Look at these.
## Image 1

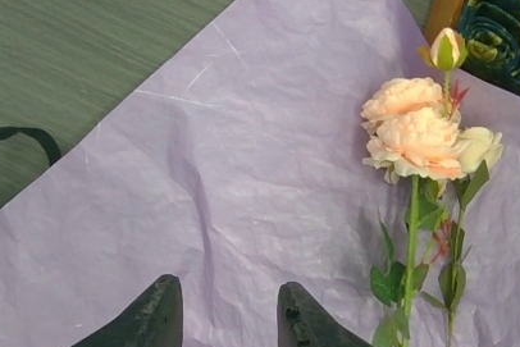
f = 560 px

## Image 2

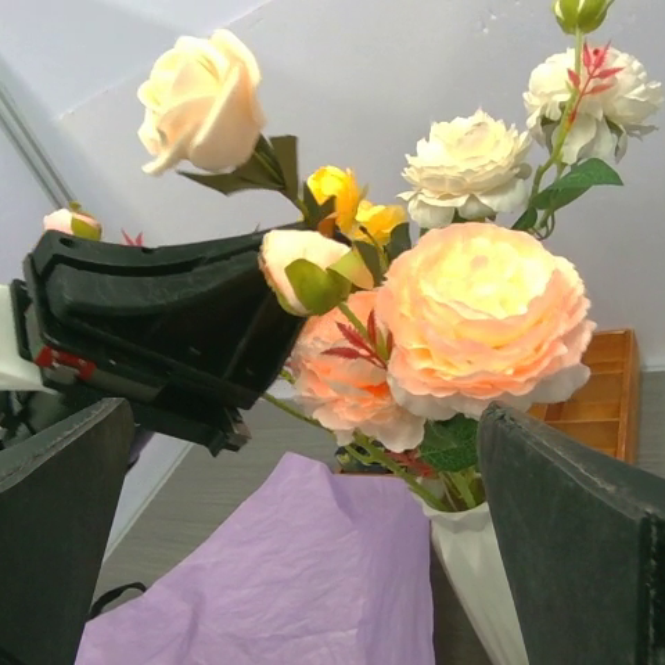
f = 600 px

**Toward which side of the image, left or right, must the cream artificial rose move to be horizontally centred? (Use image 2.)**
right

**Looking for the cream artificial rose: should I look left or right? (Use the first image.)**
right

